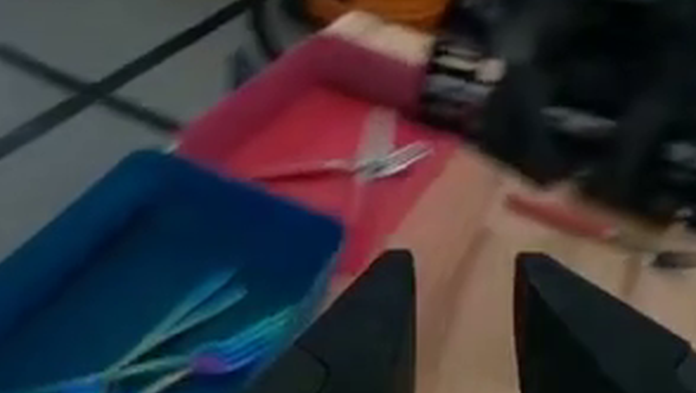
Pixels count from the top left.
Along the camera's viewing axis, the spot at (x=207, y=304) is 23.0 in out.
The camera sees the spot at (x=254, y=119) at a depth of 28.8 in.
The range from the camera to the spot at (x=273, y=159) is 28.6 in.
